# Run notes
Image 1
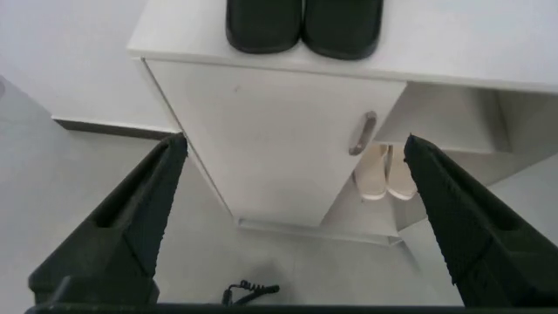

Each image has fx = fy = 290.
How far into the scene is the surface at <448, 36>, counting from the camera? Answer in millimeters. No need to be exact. 326 mm
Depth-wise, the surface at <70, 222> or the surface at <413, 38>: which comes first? the surface at <413, 38>
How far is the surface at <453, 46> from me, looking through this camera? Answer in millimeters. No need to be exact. 321 mm
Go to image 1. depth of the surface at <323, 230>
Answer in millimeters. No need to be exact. 1055 mm
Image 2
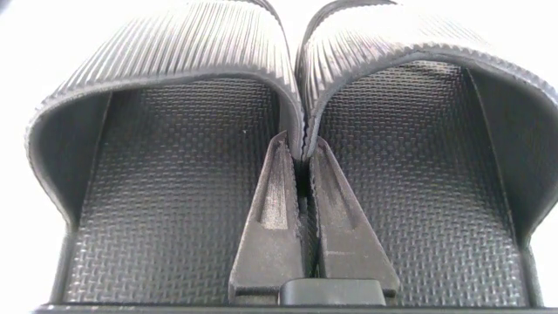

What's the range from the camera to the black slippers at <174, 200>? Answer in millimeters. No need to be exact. 156 mm
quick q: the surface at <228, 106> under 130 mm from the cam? no
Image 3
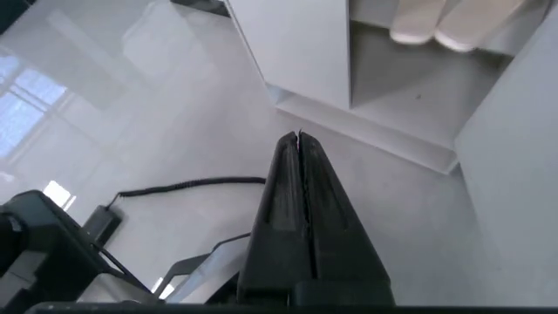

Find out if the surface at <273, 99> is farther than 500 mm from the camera yes
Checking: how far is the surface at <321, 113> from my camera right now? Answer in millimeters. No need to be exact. 879 mm
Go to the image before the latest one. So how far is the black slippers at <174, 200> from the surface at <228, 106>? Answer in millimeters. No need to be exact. 69 mm
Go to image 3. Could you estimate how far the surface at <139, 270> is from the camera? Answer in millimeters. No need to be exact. 879 mm
